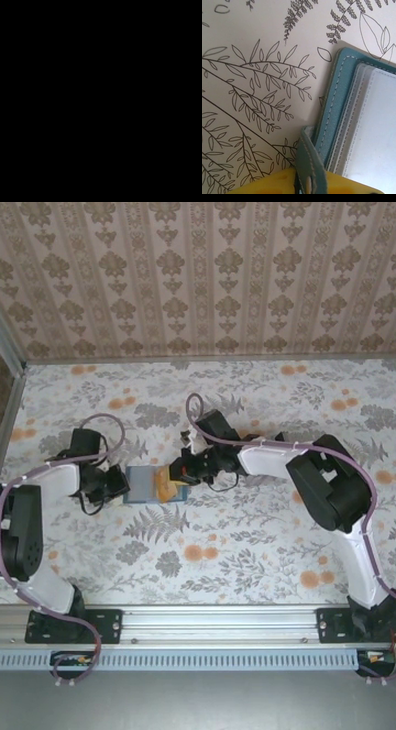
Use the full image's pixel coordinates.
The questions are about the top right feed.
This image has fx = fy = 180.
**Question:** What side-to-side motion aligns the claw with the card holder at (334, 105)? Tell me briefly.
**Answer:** 1.5 cm to the right to line up with the card holder at (334, 105).

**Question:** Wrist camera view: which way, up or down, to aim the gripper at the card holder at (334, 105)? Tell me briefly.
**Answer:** Nudge it up.

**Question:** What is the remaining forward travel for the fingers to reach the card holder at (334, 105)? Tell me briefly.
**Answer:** Something like 1.1 cm.

